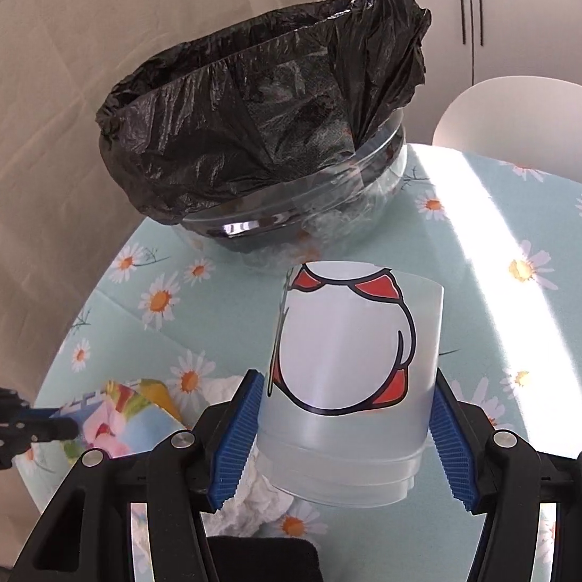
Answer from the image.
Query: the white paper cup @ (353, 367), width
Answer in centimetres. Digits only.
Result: 4.8
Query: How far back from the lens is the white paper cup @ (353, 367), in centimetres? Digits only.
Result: 8.1
